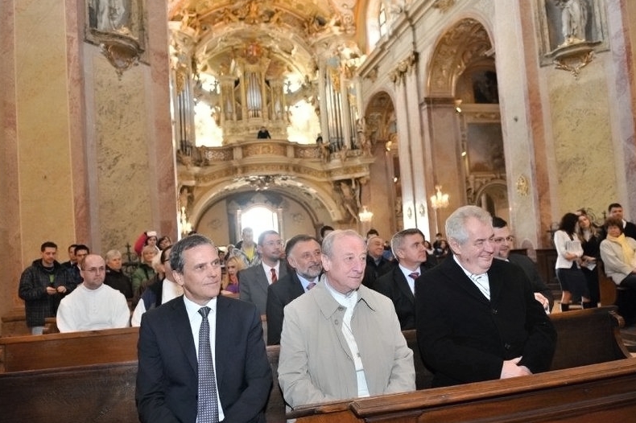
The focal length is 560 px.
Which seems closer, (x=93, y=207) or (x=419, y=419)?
(x=419, y=419)

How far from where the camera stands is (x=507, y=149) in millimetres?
11912

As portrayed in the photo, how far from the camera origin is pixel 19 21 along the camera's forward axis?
801 cm

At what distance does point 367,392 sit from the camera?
274cm

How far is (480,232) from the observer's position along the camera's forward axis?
295cm

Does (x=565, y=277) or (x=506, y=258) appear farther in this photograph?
(x=565, y=277)

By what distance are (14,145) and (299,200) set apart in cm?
1872

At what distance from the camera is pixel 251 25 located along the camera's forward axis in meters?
23.3

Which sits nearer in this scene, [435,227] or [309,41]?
[435,227]

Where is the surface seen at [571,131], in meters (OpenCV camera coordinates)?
(4.98, -1.57, 11.08)

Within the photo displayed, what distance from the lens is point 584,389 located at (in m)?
2.25

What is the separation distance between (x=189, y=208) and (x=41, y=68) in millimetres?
13757

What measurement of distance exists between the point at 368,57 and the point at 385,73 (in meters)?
1.42

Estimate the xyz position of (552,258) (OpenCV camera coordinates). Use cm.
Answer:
(452, 91, 1083)

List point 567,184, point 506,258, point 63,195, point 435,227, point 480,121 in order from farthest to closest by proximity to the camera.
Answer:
point 480,121 → point 435,227 → point 567,184 → point 63,195 → point 506,258

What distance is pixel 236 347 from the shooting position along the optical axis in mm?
2729

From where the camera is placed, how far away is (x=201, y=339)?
2693 mm

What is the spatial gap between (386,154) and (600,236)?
567 inches

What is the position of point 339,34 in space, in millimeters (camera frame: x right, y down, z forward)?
(836, -6958, 22156)

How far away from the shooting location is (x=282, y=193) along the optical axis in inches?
1038

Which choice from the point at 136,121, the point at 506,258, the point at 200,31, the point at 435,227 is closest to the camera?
the point at 506,258

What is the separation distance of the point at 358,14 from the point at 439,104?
24.6 ft

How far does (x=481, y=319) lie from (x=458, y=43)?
13843 mm
